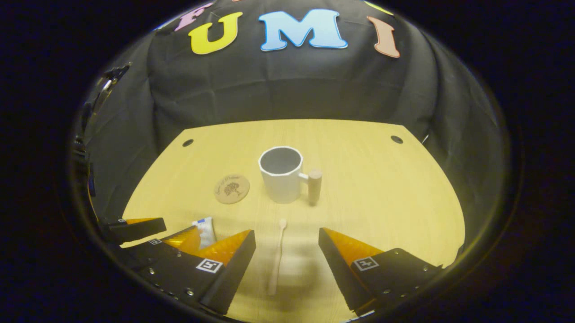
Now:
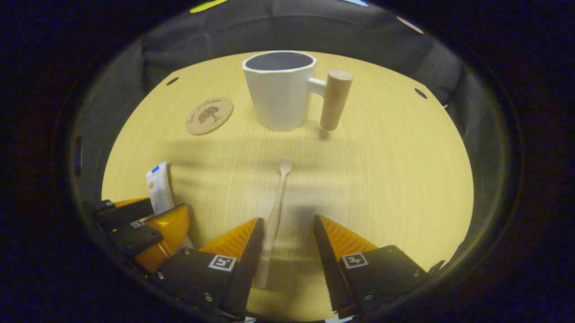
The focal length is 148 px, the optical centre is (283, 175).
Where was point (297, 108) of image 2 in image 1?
[293, 190]
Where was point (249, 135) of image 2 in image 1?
[263, 206]
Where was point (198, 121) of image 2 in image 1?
[225, 193]
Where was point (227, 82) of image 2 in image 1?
[240, 159]
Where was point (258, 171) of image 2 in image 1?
[272, 229]
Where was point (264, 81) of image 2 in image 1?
[273, 179]
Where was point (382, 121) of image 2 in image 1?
[355, 183]
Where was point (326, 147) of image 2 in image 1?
[314, 211]
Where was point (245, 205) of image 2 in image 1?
[265, 250]
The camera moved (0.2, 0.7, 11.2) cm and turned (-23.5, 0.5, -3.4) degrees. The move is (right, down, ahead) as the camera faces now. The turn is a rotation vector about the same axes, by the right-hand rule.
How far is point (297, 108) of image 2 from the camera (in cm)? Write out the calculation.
Match in image 1: (293, 190)
Lens distortion: too large to triangulate
Depth: about 15.4 cm
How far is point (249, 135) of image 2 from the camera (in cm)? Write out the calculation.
Match in image 1: (263, 206)
Lens distortion: too large to triangulate
Depth: about 19.1 cm
